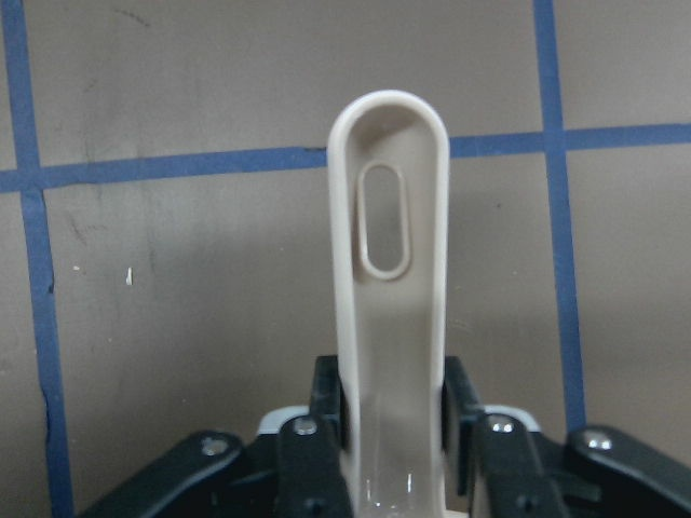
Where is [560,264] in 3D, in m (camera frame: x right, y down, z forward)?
(0.096, 0.004, 0.235)

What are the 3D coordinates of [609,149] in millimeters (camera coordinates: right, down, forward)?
(120, -51, 236)

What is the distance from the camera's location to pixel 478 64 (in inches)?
9.16

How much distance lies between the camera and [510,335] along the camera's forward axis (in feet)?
0.77

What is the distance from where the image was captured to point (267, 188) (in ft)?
0.75

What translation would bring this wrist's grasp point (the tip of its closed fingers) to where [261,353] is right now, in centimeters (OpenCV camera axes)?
(-5.3, 0.5, 6.9)

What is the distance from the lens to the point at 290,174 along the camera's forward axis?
0.750 ft

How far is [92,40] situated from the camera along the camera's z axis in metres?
0.22

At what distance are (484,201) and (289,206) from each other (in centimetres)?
8.9

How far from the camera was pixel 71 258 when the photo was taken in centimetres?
22.4

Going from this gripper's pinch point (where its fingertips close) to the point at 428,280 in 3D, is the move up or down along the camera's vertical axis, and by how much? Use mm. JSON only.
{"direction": "up", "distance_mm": 32}

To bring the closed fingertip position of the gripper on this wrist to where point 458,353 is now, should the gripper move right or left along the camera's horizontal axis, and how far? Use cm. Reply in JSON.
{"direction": "right", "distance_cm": 3.7}

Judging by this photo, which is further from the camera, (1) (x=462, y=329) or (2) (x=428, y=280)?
(1) (x=462, y=329)

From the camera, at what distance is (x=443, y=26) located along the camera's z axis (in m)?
0.23

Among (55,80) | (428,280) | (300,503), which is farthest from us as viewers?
(55,80)

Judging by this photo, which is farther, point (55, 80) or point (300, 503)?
point (55, 80)

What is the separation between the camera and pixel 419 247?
14.1 centimetres

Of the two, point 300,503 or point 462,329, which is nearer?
point 300,503

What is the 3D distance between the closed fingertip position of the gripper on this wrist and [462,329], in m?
0.08

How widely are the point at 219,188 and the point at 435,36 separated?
0.12m

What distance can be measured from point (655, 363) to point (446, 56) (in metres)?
0.17

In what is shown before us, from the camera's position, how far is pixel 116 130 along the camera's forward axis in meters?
0.22

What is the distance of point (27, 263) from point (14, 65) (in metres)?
0.09

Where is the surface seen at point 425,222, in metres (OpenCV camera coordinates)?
(0.019, -0.009, 0.137)

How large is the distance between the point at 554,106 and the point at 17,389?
0.28 meters

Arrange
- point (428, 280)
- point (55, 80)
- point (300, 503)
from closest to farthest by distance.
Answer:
point (300, 503)
point (428, 280)
point (55, 80)

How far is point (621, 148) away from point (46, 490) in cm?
30.5
